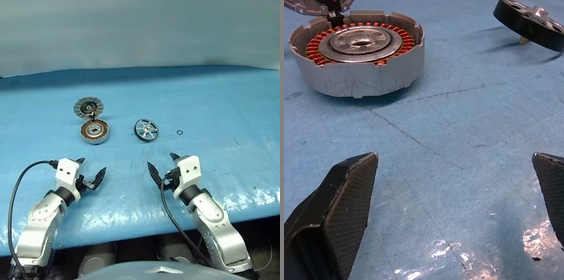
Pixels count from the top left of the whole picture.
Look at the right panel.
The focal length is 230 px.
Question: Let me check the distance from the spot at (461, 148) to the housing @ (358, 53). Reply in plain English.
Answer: A string stretched from the spot at (461, 148) to the housing @ (358, 53) would measure 9.8 cm.

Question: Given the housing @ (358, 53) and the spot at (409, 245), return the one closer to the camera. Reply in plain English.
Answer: Weighing the housing @ (358, 53) against the spot at (409, 245) for camera distance, the nearer is the spot at (409, 245).

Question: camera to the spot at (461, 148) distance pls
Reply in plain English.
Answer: The spot at (461, 148) sits 14.2 cm from the camera.

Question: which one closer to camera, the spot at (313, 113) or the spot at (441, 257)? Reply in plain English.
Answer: Comparing the spot at (313, 113) and the spot at (441, 257), the smaller distance from the camera belongs to the spot at (441, 257).

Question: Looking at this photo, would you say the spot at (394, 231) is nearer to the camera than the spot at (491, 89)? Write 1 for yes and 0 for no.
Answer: 1

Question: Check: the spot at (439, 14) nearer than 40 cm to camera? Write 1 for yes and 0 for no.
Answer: 1

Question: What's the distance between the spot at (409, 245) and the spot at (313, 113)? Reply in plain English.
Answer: Measured in 3D, the distance from the spot at (409, 245) to the spot at (313, 113) is 11.3 cm.

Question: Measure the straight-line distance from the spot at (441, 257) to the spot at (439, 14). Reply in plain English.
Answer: Taking depth into account, the spot at (441, 257) and the spot at (439, 14) are 29.1 cm apart.

